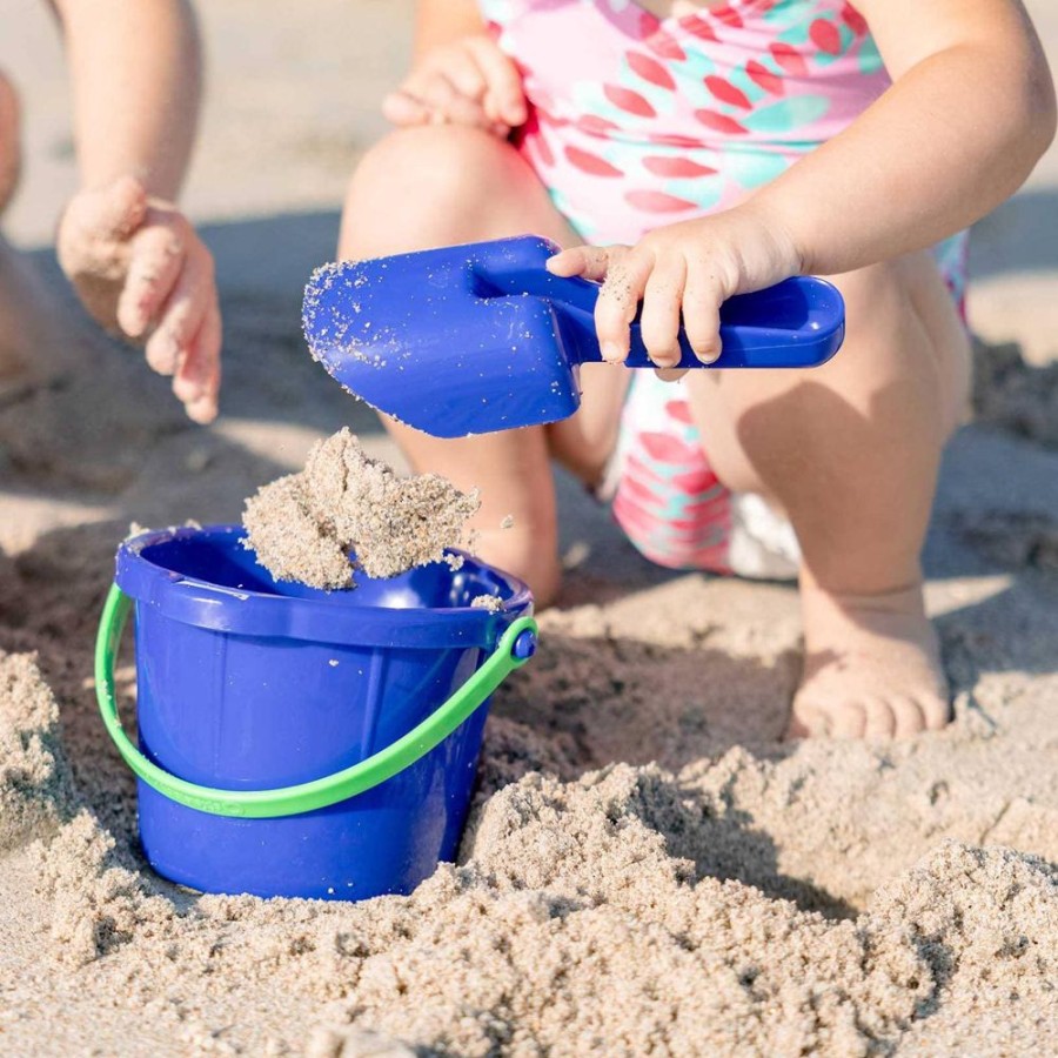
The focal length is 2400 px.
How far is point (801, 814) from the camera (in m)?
0.987
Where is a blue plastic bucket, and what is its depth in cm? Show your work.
Position in the image: (305, 716)
Endpoints: (100, 698), (481, 730)
Size in pixels = √((481 − 100)² + (730 − 698)²) = 382 px
Actual size ≈ 14.3 cm
Depth = focal length × actual size ÷ size in pixels = 2400 × 14.3 ÷ 382 = 89.8 cm
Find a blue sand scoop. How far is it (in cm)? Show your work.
Position in the image: (519, 334)
Endpoints: (307, 334), (843, 329)
Size in pixels = √((843 − 307)² + (334 − 329)²) = 536 px
Actual size ≈ 20.3 cm
Depth = focal length × actual size ÷ size in pixels = 2400 × 20.3 ÷ 536 = 90.9 cm
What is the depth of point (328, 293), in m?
0.913
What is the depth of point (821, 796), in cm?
99.7
